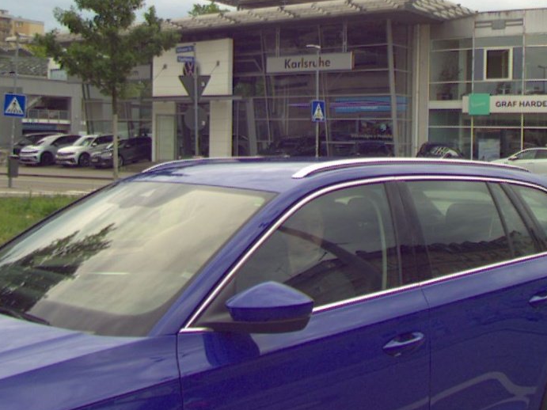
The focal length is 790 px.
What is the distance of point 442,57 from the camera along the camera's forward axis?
37348mm

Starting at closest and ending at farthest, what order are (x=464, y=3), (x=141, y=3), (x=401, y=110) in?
(x=141, y=3) → (x=464, y=3) → (x=401, y=110)

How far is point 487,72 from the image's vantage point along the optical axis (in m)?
40.0

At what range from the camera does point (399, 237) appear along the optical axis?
4.29 meters

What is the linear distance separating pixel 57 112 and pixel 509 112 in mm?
52966

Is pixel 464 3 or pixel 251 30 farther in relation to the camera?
pixel 251 30

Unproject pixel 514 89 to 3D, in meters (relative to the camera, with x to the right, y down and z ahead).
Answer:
(11.33, -5.23, 37.10)

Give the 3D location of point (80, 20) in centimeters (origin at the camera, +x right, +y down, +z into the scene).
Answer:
(-418, -383, 1666)

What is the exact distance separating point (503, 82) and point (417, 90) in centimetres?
552

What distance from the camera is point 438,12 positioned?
34.6m

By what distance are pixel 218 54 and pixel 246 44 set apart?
2.71 metres

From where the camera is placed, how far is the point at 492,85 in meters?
36.8

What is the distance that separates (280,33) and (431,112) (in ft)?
34.5

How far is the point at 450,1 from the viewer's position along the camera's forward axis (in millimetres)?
32374

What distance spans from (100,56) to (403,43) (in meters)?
23.1

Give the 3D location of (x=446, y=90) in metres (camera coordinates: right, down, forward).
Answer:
(8.16, -5.20, 36.87)

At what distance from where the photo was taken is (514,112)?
3581 centimetres

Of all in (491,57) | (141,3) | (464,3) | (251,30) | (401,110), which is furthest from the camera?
(251,30)

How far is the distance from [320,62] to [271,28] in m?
4.20

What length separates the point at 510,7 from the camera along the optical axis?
113 ft

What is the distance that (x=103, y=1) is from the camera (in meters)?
15.5

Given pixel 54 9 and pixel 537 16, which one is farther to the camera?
pixel 537 16

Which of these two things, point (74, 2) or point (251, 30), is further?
point (251, 30)
